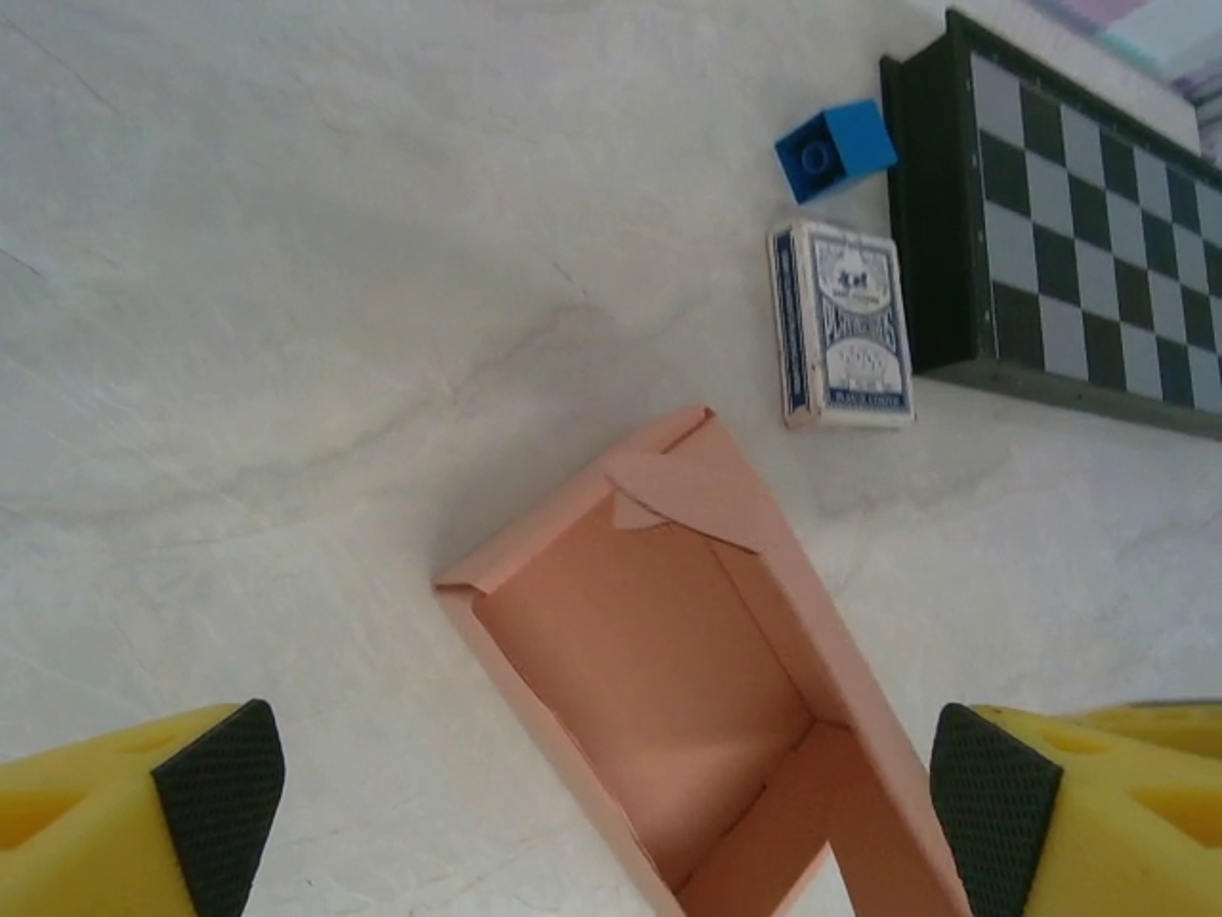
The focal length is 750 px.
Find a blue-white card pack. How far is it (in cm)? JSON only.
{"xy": [841, 321], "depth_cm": 32.9}
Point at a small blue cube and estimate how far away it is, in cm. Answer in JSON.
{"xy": [835, 151], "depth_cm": 33.4}
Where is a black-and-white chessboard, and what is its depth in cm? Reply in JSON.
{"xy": [1089, 251], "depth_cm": 40.9}
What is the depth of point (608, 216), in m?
0.298
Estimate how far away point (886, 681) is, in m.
0.341
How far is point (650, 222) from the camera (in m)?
0.308
